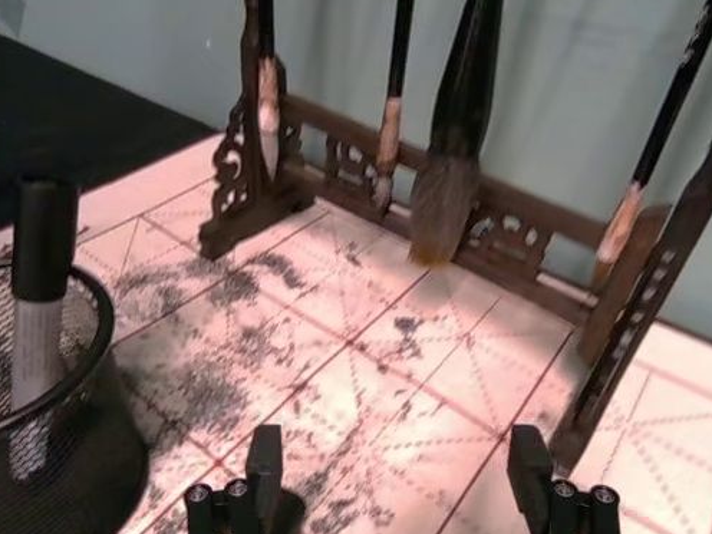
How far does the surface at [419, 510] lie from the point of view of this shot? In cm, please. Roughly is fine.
26 cm
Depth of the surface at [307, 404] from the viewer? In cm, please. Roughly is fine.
30 cm
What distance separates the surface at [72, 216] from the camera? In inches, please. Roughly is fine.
8 in
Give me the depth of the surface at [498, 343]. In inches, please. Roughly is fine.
14 in
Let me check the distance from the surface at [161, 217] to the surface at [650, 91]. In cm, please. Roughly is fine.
34 cm
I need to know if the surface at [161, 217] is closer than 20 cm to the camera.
no
